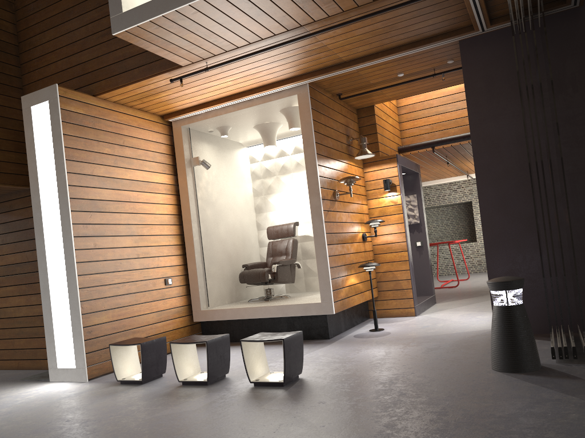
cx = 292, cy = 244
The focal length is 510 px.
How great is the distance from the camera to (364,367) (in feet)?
14.5

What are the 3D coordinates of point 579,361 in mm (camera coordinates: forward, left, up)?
(3823, -2169, -886)

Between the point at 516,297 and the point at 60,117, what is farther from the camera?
the point at 60,117

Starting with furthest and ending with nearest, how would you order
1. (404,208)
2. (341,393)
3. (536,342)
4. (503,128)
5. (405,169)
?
1. (405,169)
2. (404,208)
3. (503,128)
4. (536,342)
5. (341,393)

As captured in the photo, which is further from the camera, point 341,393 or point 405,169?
point 405,169

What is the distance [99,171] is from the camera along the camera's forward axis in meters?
5.60

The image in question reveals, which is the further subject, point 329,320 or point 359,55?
point 329,320

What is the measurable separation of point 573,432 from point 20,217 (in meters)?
6.20

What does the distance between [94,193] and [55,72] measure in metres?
1.64

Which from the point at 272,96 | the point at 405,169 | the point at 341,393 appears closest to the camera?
the point at 341,393

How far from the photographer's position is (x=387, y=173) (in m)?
7.23

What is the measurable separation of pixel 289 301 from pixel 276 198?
2.16 meters

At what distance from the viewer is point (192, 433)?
317 centimetres

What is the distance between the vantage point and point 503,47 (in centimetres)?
506

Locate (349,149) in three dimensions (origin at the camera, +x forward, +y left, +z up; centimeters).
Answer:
(694, -79, 131)

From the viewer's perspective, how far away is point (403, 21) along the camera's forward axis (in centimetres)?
465

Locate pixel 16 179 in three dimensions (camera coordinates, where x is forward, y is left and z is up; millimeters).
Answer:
(5983, 3266, 762)

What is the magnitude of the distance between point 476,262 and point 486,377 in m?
11.1

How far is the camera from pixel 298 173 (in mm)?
7803

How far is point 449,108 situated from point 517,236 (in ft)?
12.4

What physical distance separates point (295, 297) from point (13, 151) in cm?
392

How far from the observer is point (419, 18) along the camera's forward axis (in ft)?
15.1

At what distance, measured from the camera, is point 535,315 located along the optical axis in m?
4.99
